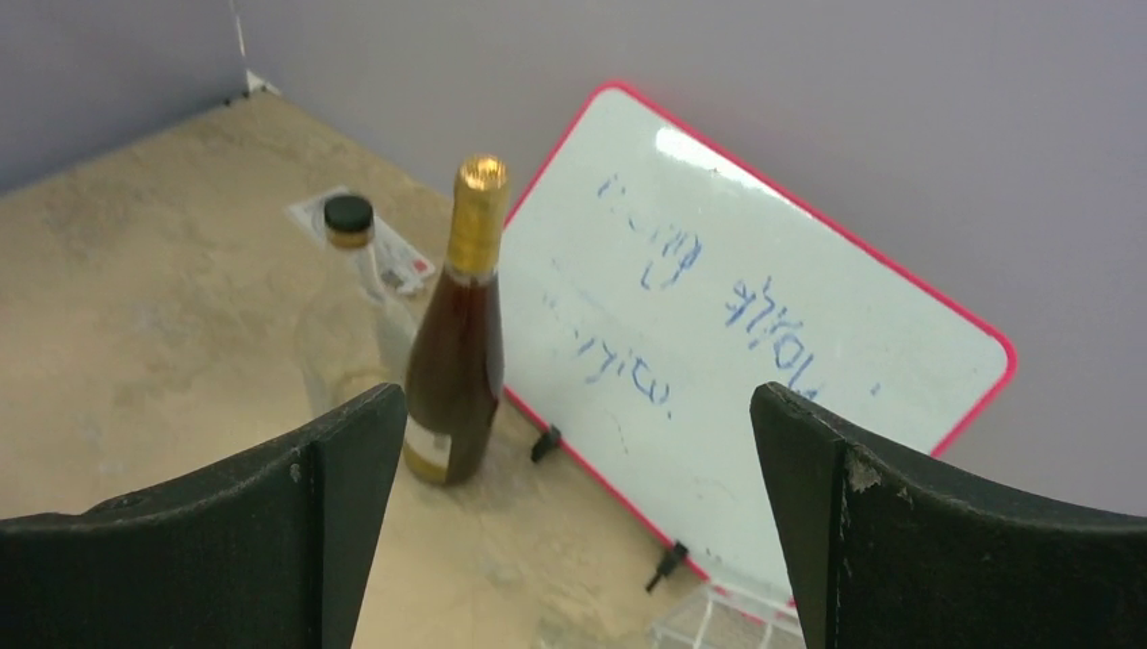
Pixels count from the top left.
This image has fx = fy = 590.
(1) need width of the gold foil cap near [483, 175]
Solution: 2.7cm
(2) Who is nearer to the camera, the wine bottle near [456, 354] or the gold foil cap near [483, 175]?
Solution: The gold foil cap
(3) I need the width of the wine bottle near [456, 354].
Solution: 5.0cm
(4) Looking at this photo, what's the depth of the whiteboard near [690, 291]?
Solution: 51.0cm
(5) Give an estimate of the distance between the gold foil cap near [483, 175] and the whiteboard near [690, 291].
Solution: 25.8cm
